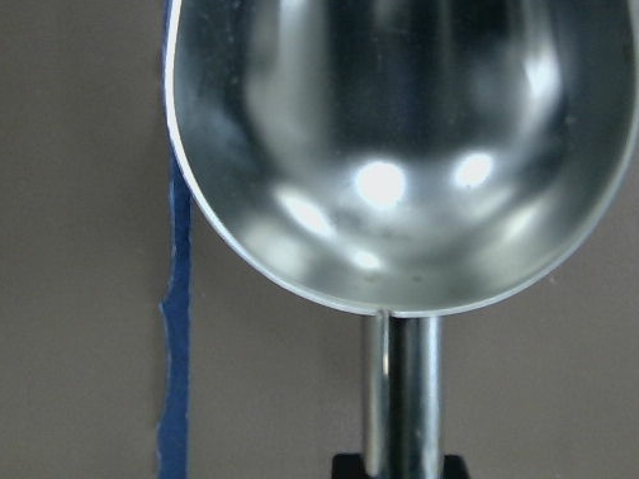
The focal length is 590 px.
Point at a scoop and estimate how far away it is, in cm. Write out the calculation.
Position in the image: (405, 76)
Edge pixels: (185, 174), (621, 174)
Span in pixels = 621 − 185 = 436 px
Physical span ≈ 10.4 cm
Distance = focal length × physical span / span in pixels = 590 × 10.4 / 436 = 14.1 cm
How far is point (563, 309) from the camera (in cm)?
19.6
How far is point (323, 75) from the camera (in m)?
0.146
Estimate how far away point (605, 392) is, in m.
0.201
